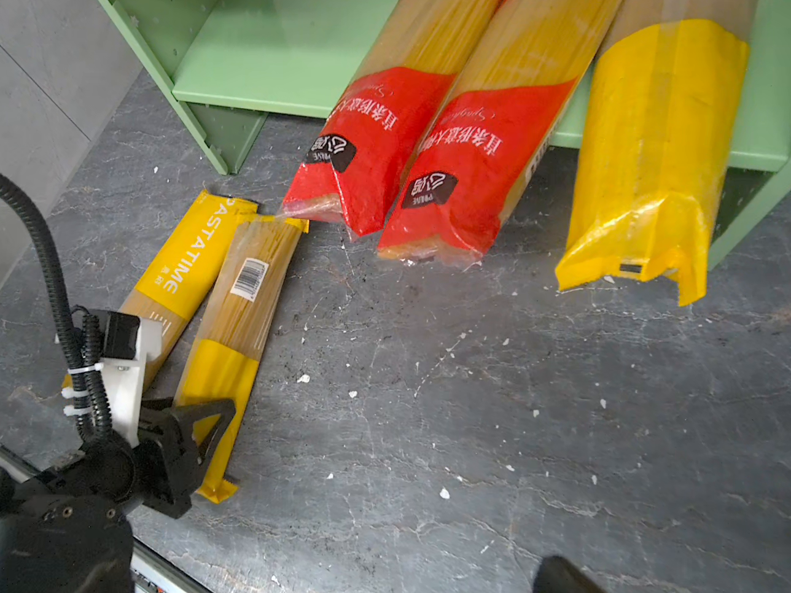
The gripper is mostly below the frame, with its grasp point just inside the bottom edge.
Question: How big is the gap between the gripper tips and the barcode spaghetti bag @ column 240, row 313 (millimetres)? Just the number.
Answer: 342

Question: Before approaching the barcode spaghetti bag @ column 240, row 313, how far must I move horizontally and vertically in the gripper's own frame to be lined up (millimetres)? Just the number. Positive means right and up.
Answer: [-102, -77]

